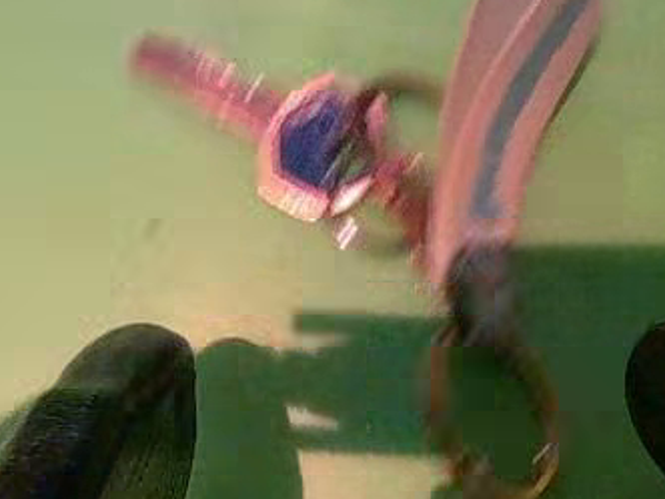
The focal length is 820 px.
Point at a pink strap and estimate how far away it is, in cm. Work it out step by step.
Location: (533, 23)
Edge pixels: (446, 84), (545, 123)
Apparent size = √((545 - 446)² + (123 - 84)²) = 106 px
True size ≈ 1.5 cm
Depth = focal length · true size / apparent size = 820 · 1.5 / 106 = 11.6 cm
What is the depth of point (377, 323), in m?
0.119
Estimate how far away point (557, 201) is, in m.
0.121
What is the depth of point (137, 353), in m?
0.086
